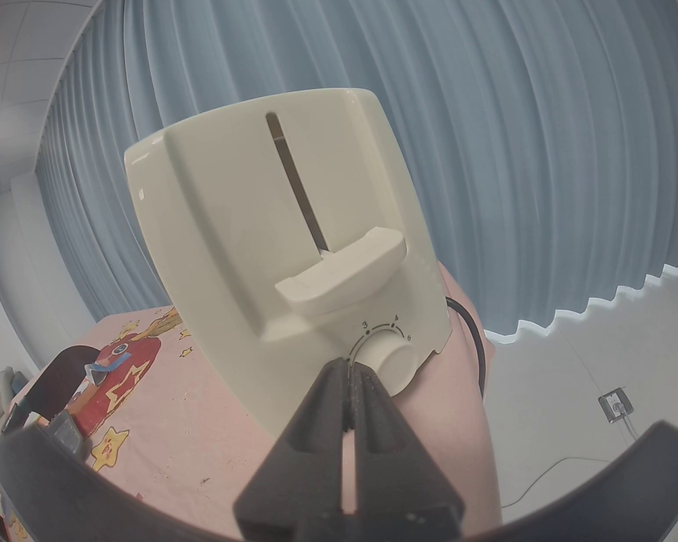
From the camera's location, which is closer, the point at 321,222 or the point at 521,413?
the point at 321,222

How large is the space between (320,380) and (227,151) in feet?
0.278

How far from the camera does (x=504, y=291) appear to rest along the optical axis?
0.797 m

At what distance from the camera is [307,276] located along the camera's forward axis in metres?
0.079

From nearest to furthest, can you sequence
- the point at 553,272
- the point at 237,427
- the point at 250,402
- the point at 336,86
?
the point at 250,402, the point at 237,427, the point at 336,86, the point at 553,272

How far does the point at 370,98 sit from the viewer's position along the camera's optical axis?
0.280ft

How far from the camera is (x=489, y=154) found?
0.559 m

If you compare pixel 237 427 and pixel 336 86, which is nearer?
pixel 237 427

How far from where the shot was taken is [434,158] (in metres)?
0.607

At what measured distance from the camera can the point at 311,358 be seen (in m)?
0.087

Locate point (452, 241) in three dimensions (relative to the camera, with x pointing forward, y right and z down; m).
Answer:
(0.738, 0.398, -0.098)

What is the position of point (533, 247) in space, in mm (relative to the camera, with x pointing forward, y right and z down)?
(691, 745, -74)

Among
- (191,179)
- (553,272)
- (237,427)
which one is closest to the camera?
(191,179)

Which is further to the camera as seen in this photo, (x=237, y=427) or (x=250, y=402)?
(x=237, y=427)

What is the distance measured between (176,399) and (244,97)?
0.882 metres

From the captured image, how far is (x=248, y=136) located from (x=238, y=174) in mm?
15

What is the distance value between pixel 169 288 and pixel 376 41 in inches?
32.55

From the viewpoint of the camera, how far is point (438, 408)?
10.5cm

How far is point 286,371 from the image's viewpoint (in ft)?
0.277

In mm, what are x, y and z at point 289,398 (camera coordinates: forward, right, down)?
(88, -21, 53)

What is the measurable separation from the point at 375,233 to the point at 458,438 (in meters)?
0.105

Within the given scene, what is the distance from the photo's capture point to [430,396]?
0.113 metres
